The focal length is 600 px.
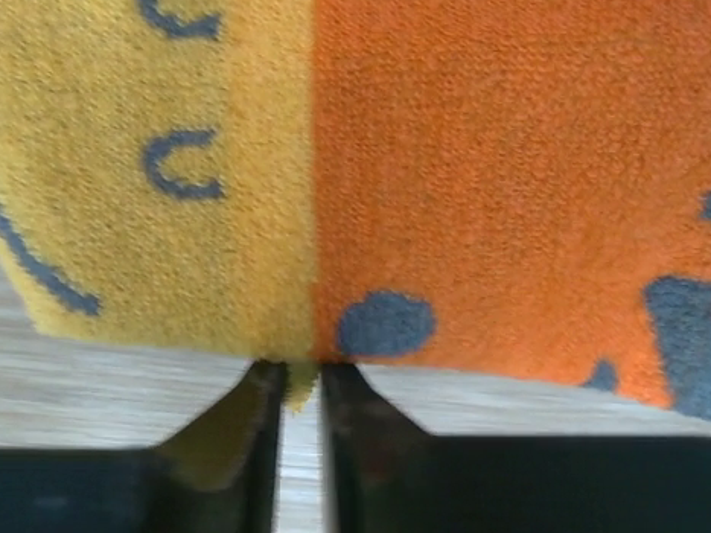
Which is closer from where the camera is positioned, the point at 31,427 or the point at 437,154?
the point at 437,154

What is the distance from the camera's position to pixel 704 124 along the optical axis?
114 millimetres

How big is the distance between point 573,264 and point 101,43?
100mm

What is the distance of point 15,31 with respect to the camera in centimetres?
10.2

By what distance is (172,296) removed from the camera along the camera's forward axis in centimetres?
12.1

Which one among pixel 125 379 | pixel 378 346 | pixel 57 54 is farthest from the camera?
pixel 125 379

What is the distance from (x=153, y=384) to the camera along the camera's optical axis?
6.08 inches

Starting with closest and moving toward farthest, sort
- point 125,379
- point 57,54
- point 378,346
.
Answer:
point 57,54 < point 378,346 < point 125,379

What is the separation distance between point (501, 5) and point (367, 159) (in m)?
0.035

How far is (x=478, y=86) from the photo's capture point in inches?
4.36

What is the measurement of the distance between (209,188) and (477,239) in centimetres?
5.4

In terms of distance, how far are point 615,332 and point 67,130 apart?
12.2 centimetres

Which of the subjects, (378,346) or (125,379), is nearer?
(378,346)

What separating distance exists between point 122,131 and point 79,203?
17mm

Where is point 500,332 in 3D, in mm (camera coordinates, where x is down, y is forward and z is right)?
(15, 132, 31)

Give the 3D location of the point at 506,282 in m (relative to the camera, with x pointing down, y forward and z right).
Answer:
(0.003, 0.126, 0.031)

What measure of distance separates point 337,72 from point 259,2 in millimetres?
18

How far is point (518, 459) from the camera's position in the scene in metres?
0.035

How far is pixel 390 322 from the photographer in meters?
0.128

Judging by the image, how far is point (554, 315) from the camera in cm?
13.2

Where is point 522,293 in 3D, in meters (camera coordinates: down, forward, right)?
(0.006, 0.128, 0.035)

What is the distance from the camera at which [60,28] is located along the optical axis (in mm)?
103

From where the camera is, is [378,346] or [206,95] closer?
[206,95]
